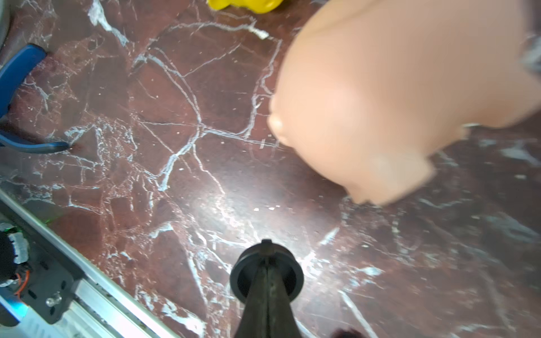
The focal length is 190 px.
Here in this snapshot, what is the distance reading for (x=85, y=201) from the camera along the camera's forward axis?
0.756ft

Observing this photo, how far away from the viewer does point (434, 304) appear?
0.527 feet

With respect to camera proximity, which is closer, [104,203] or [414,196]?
[414,196]

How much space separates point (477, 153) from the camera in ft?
0.501

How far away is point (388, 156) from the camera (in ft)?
0.264

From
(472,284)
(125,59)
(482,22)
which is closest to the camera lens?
(482,22)

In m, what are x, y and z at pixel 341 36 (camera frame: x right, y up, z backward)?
(0.032, 0.051, -0.080)

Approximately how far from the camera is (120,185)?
0.721 ft

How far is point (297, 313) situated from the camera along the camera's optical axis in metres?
0.183

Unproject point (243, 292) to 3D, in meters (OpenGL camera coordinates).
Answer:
(-0.011, -0.057, -0.092)

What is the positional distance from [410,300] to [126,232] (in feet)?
0.964

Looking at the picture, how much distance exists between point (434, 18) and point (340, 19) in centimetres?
3.4

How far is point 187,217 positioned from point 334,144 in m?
0.173

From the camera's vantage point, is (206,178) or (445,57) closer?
(445,57)

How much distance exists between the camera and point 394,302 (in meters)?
0.167

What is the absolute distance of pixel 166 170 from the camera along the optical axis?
0.681 feet

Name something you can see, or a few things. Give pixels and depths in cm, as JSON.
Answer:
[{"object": "black plug", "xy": [242, 278], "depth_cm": 9.1}]
